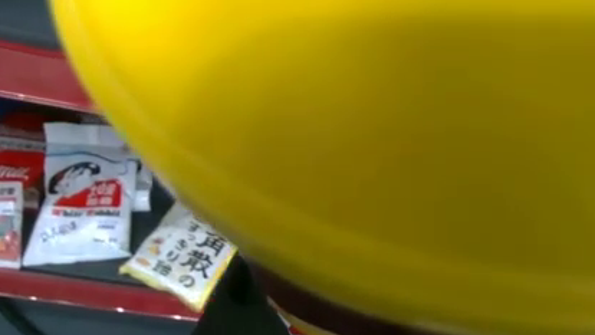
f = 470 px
From the camera, how far is the spot at 158,296? 67.4cm
The spot at 147,304 is how far from the camera? 68.1cm
Tell me the distance from the camera to the spot at 59,196. 71.4cm
Is it the spot at 32,262 or the spot at 16,120 that's farther from the camera? the spot at 16,120
From this vantage point, how far off is the spot at 155,275? 66.9cm
How far is the spot at 58,150 from where the picture was taken? 75.1cm
Please compute the straight-line distance between the spot at 16,120 and the spot at 155,275. 37.7cm
